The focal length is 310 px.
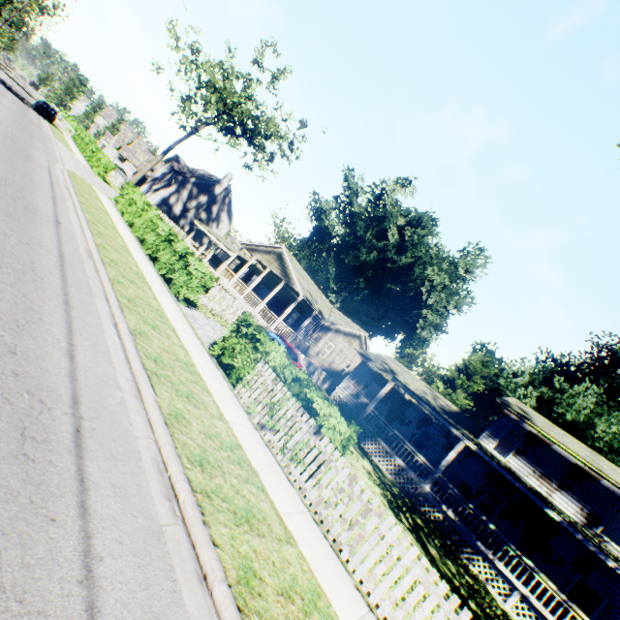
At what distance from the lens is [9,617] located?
2.04 m

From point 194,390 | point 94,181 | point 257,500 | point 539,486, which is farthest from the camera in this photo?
point 94,181

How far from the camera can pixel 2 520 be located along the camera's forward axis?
2.43 metres

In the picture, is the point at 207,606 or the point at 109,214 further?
the point at 109,214

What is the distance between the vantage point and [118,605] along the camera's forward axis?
2.57m

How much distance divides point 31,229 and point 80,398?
5806mm

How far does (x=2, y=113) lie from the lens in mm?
17078

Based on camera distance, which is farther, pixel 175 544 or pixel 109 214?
pixel 109 214

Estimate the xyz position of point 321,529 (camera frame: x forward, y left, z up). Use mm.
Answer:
(6066, -218, -4294)

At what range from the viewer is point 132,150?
205ft

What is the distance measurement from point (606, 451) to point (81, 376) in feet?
125

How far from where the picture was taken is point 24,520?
2.55 metres

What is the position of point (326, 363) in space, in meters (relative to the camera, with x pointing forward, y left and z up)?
(30.06, -1.64, -5.21)

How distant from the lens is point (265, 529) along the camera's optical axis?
4711 millimetres

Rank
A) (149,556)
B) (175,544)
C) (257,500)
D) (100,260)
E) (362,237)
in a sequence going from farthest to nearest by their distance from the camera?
(362,237) > (100,260) > (257,500) > (175,544) > (149,556)

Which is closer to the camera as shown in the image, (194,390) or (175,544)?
(175,544)

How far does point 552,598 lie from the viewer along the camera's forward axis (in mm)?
15844

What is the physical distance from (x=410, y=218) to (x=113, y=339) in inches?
2187

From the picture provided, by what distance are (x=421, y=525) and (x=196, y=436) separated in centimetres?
1291

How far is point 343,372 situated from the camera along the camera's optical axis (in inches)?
1308

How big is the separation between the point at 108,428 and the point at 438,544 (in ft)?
47.4

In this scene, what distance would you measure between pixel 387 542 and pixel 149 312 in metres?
7.85

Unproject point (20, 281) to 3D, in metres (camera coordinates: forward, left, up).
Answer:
(5.30, 4.95, 0.49)
